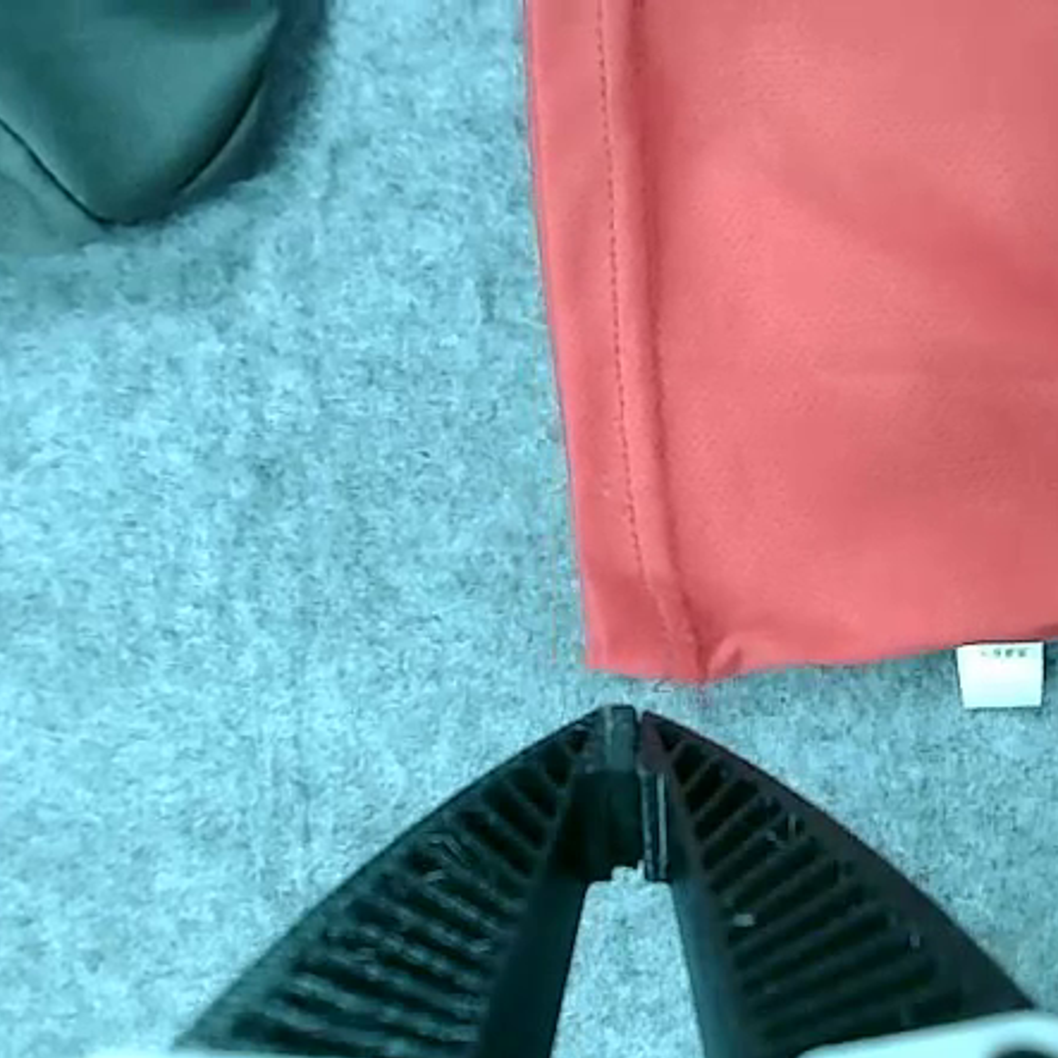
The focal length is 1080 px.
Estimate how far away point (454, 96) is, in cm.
19.8
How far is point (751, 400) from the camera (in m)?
0.200
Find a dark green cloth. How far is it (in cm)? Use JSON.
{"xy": [111, 99], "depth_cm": 17.7}
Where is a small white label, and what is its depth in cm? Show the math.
Pixel: (999, 677)
Edges: (959, 677), (1045, 674)
Apparent span = √((1045 − 959)² + (677 − 674)²) = 86 px
Real span ≈ 1.6 cm
Depth = focal length × real span ÷ apparent span = 1080 × 1.6 ÷ 86 = 20.1 cm
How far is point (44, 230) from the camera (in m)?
0.182
